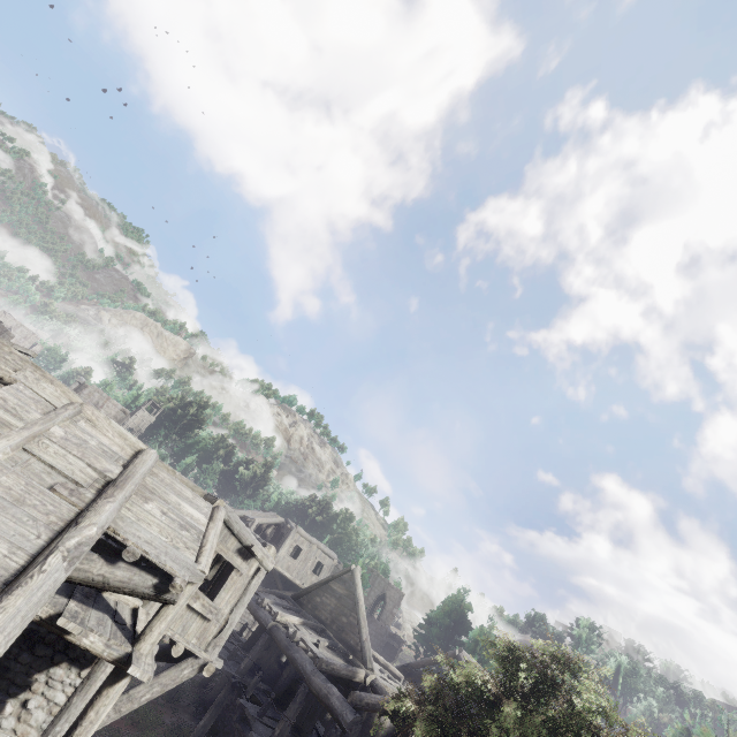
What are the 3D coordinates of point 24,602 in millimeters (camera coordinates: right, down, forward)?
(-4555, 3105, 4883)

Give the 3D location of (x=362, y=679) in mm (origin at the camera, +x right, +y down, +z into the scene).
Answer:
(-245, 12032, 14234)

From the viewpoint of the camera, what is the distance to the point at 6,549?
18.2ft

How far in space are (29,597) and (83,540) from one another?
1415mm

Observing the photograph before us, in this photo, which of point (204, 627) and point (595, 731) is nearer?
point (595, 731)

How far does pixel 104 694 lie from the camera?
700 cm

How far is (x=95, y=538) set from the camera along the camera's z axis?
656cm

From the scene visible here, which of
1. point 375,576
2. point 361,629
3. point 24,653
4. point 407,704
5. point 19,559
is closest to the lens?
point 19,559

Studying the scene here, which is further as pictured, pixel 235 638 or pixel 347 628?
pixel 235 638

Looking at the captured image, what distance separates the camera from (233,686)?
15148 millimetres

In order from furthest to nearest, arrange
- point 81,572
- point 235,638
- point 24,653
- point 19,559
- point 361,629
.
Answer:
1. point 235,638
2. point 361,629
3. point 24,653
4. point 81,572
5. point 19,559

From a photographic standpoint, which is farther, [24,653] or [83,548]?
[24,653]

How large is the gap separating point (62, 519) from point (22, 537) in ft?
2.50

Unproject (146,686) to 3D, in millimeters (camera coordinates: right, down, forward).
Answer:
(-5480, 7871, 9109)

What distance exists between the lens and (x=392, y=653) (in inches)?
1647

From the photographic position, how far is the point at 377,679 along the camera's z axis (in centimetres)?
1420

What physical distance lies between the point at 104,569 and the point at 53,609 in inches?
36.0

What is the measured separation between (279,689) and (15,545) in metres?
15.5

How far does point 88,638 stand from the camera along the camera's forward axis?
22.9 feet

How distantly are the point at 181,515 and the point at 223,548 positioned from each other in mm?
2044

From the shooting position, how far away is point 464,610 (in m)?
39.6

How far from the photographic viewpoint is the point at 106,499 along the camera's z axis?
7.38 m

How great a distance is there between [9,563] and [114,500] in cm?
205
